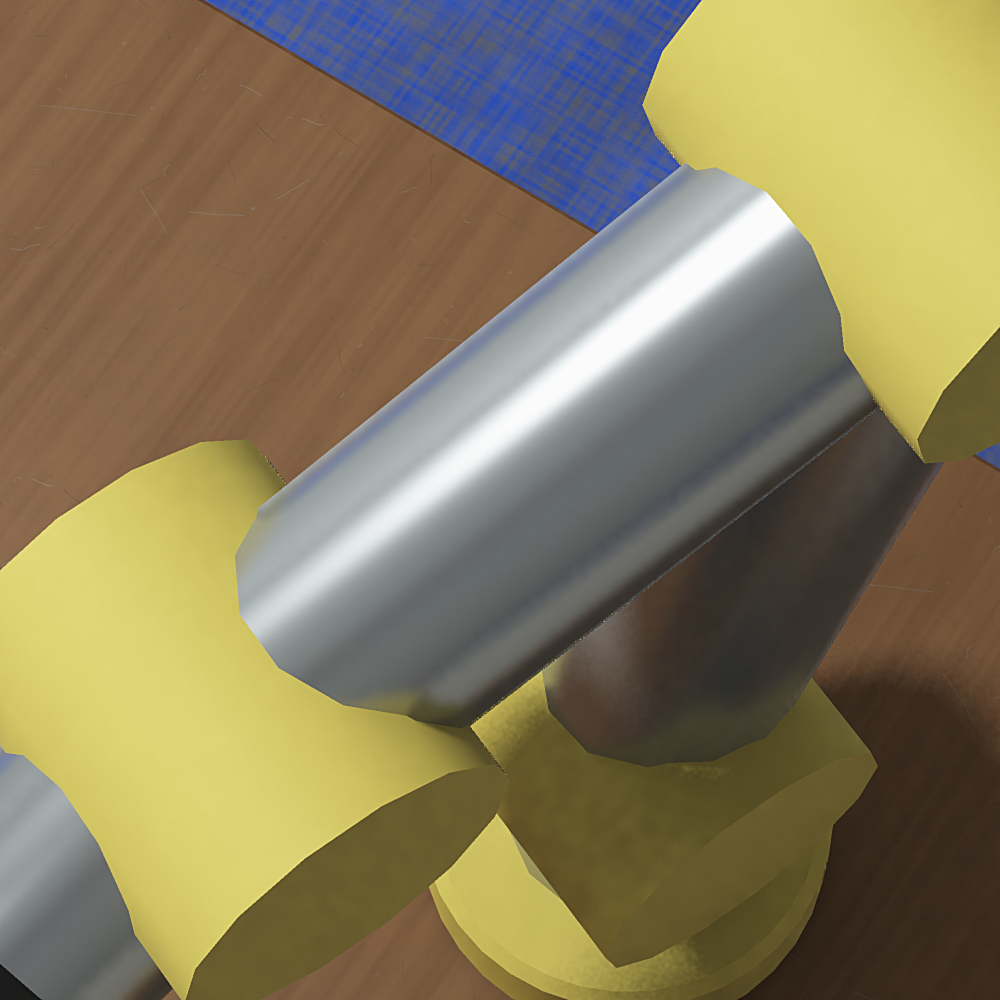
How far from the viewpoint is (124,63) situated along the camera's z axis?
4.501 ft

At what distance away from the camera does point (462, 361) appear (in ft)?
3.151

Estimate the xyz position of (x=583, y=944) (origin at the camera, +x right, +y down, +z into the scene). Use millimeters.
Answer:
(25, 131, 1224)

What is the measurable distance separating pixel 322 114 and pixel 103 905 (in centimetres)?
44.7

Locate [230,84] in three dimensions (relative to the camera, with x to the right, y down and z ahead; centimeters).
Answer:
(-8.9, -13.7, 136.9)

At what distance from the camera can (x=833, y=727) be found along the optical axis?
1.138 metres

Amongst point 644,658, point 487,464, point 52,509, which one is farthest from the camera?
point 52,509

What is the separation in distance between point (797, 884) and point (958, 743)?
0.277ft

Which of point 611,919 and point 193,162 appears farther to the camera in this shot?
point 193,162

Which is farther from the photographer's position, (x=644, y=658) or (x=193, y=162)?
(x=193, y=162)

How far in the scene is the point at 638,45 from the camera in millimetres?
2061

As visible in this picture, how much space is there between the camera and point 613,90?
6.733ft

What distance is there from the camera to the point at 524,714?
1.132 meters

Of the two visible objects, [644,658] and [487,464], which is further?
[644,658]

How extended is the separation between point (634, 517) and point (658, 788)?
0.614ft

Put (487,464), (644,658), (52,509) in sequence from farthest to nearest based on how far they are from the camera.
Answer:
(52,509) → (644,658) → (487,464)

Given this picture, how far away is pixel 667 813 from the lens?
3.653 ft

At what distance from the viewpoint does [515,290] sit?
1341mm

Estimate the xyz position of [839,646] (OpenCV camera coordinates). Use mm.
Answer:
(106, 46, 1296)

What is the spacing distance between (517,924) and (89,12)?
1.161 ft

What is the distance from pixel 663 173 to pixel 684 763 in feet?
3.114

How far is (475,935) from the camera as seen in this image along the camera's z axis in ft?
4.030

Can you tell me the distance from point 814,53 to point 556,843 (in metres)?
0.300
